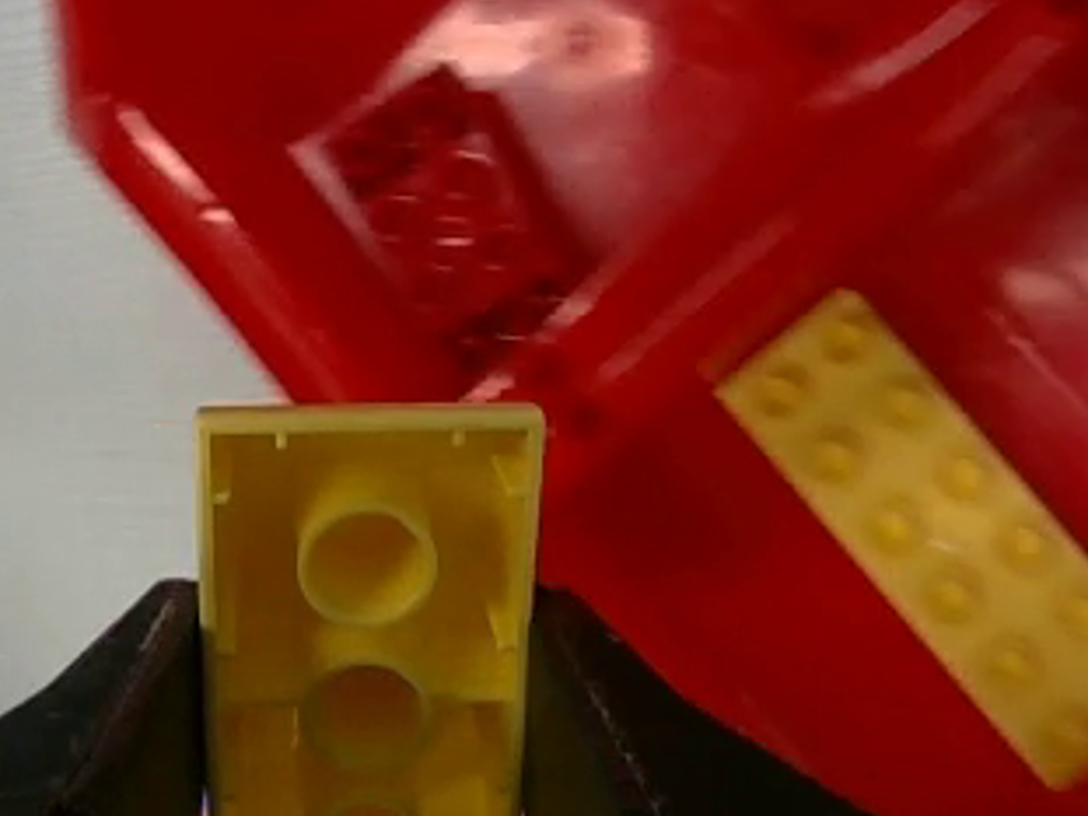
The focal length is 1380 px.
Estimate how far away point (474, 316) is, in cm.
27.3
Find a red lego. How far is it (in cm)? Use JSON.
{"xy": [456, 201], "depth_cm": 27.3}
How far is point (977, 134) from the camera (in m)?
0.188
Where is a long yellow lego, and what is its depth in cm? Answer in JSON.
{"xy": [960, 586], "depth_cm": 25.1}
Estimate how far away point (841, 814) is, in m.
0.083
